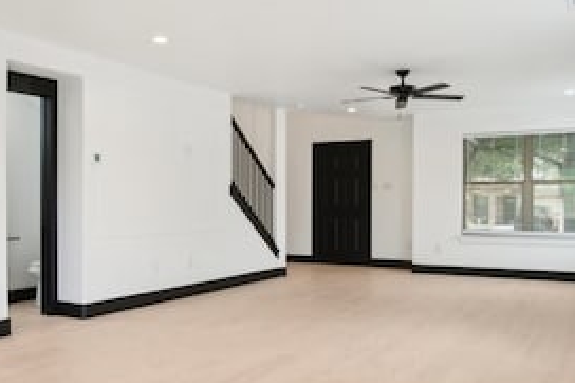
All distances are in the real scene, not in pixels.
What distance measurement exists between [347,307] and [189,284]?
200 cm

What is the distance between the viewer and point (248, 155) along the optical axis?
9775mm

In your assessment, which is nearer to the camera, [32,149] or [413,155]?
[32,149]

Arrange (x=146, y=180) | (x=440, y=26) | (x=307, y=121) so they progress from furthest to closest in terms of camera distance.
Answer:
(x=307, y=121) > (x=146, y=180) > (x=440, y=26)

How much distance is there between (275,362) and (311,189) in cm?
744

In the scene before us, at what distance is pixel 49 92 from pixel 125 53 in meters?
0.86

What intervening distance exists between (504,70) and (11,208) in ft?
19.6

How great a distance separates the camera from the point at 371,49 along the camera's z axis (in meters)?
5.92

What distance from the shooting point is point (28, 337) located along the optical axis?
5.04 m

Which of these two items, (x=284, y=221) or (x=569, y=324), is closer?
(x=569, y=324)

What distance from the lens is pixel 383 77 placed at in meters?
7.18

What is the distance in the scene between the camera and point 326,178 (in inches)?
455

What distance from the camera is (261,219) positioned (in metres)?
9.89

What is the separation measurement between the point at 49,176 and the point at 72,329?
166 centimetres

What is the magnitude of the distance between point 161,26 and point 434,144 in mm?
6176

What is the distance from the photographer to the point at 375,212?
11135mm

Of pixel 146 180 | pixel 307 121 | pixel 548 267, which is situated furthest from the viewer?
pixel 307 121

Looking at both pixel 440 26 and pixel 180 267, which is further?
pixel 180 267

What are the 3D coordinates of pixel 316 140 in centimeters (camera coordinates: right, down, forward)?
(52, -96, 1162)

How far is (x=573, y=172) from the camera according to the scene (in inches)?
370

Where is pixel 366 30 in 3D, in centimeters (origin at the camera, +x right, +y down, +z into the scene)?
(67, -137, 528)

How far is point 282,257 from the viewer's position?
31.6 ft

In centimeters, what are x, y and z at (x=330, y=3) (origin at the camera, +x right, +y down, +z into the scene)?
(31, -138, 454)
